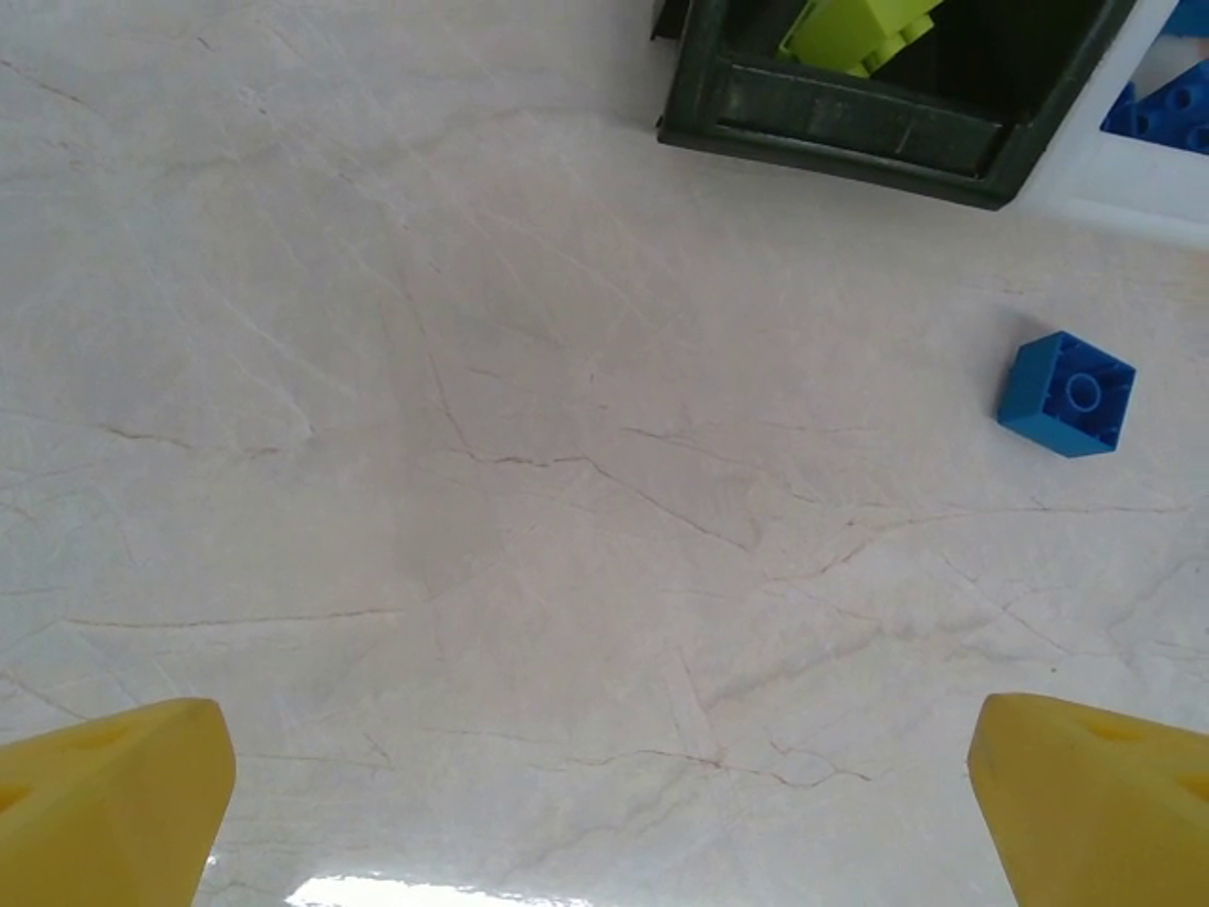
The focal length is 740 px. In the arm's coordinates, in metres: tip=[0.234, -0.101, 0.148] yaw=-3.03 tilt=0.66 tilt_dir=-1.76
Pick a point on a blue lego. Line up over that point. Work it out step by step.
Blue lego: at (1064, 401)
Where the gripper would land: (497, 648)
Offset right in the picture ≈ 0.183 m
Offset up in the picture ≈ 0.077 m
Picture right, in the arm's axes = (cos(yaw), sin(yaw)) = (cos(-3.03), sin(-3.03)) = (-0.994, -0.111)
Picture up, in the arm's axes = (-sin(yaw), cos(yaw)) = (0.111, -0.994)
Move = offset right × picture right + offset up × picture up = 0.183 × (-0.994, -0.111) + 0.077 × (0.111, -0.994) = (-0.173, -0.097) m
Goal = tip + move = (0.234, -0.101) + (-0.173, -0.097) = (0.061, -0.198) m
Distance to move = √((-0.173)² + (-0.097)²) = 0.198 m
Lined up before the move (within 0.02 m)? 0.198 ≥ 0.02, so no
